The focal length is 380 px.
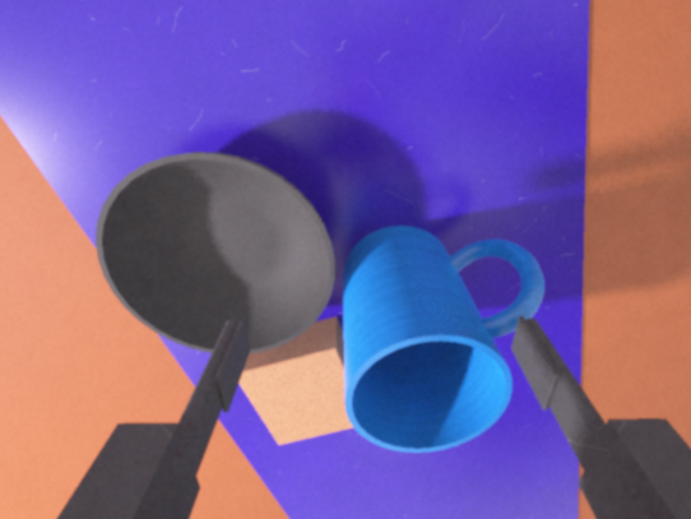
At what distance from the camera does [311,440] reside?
0.34 m

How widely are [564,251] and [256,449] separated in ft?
0.99

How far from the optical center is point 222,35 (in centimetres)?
19.1

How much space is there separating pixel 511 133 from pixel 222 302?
0.676 ft

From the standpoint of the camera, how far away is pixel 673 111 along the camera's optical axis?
21.0 centimetres

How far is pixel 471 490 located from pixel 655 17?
415mm

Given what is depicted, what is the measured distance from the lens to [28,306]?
0.27 m

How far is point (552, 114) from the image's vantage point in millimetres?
209

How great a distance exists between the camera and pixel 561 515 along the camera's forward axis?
0.42m

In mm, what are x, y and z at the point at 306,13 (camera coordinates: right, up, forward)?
(-19, 119, 186)

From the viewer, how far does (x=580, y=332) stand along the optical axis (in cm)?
28.6

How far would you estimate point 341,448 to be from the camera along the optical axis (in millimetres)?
348

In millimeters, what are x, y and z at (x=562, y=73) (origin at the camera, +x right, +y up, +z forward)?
(116, 99, 199)

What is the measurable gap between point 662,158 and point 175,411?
0.40 m

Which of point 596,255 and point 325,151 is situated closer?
point 325,151

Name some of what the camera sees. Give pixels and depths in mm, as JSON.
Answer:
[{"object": "mug", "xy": [420, 306], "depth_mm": 165}, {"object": "box", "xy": [300, 384], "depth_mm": 259}, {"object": "bowl", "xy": [214, 250], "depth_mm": 243}]
